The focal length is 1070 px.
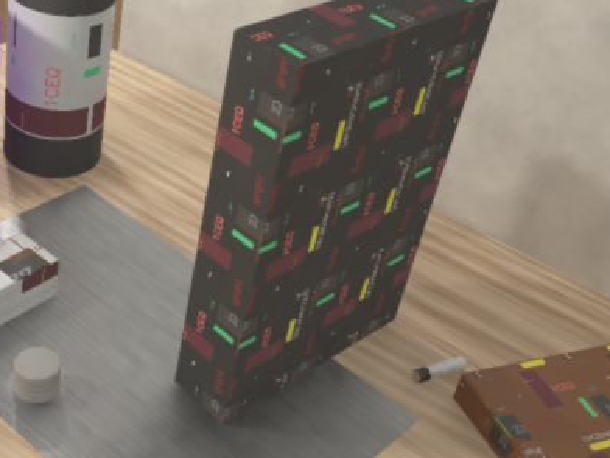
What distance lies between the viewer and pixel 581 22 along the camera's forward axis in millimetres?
979

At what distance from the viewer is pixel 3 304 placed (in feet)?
2.44

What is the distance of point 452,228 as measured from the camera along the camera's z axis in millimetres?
970

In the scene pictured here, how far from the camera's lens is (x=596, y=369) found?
2.661 ft

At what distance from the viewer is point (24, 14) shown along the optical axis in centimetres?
82.9

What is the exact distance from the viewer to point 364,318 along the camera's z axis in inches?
31.68

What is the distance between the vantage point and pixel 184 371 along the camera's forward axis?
2.406 feet
